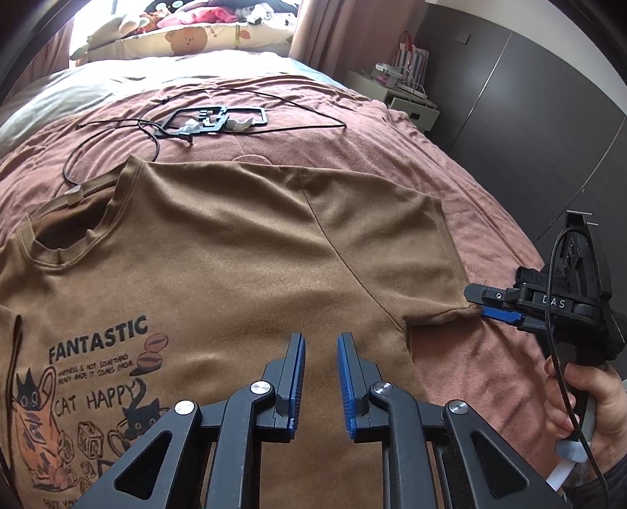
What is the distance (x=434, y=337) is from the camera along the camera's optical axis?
19.7 cm

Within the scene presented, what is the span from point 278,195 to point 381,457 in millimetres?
247

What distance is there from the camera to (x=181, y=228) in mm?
208

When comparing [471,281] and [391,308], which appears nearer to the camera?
[391,308]

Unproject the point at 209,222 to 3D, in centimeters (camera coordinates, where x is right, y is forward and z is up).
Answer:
(-9.6, 21.6, 3.1)

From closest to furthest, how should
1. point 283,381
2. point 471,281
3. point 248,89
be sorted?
point 283,381 < point 471,281 < point 248,89

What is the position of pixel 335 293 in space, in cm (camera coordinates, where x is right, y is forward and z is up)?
(1.8, 20.1, -3.2)

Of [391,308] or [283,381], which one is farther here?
[391,308]

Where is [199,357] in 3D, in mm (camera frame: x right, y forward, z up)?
(-79, 149, -70)

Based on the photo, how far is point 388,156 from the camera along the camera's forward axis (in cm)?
33.4

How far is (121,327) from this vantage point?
145 mm

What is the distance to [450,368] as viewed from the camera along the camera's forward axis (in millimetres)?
181

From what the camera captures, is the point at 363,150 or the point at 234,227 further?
the point at 363,150

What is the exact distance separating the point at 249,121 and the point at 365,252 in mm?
251

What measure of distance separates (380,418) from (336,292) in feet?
0.456

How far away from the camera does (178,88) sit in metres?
0.427

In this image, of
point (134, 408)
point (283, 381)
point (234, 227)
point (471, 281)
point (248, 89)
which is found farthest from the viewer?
point (248, 89)

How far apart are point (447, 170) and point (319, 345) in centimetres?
44.8

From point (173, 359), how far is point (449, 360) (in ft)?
0.740

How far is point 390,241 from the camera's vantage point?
25.7 cm

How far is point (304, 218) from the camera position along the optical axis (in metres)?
0.248

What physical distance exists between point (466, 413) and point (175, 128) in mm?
423

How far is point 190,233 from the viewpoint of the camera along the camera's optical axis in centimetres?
20.8
